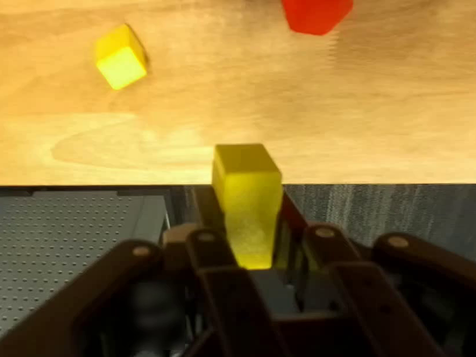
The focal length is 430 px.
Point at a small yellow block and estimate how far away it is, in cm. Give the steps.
Pixel: (119, 50)
Edges: (105, 35), (135, 80)
Size in the image = sqrt((135 - 105)^2 + (80 - 35)^2) = 54 px
Actual size: about 3.8 cm
Depth = focal length * actual size / size in the image = 430 * 3.8 / 54 = 30.3 cm
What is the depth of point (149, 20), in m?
0.292
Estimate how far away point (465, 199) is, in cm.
116.5
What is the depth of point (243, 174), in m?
0.137
